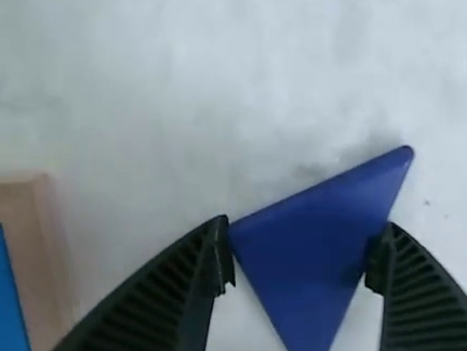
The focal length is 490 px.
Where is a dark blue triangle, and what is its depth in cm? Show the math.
Location: (316, 257)
Edge pixels: (247, 216), (364, 269)
Span in the image = √((364 - 247)² + (269 - 216)²) = 128 px
Actual span ≈ 3.0 cm
Distance = focal length · actual span / span in the image = 490 · 3.0 / 128 = 11.5 cm
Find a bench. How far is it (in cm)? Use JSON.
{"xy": [249, 29], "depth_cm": 10.4}
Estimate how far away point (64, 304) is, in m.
0.12
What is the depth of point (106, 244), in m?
0.12
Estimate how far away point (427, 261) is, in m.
0.10
